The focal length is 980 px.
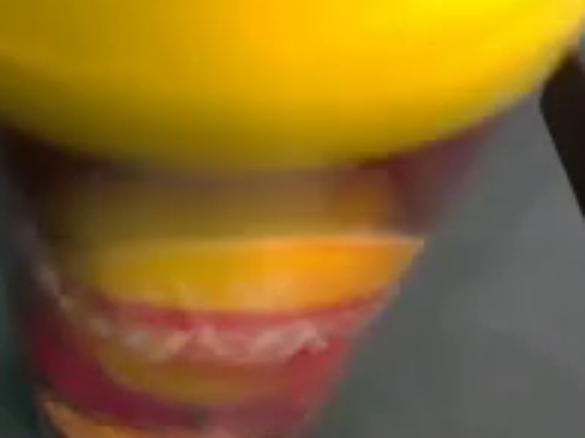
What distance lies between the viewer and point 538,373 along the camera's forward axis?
11.12 inches

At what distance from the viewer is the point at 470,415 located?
275 mm

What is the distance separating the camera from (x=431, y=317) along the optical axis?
0.287m

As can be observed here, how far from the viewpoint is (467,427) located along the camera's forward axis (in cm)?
27.3

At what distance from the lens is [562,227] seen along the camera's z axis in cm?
30.5

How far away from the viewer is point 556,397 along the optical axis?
0.280m
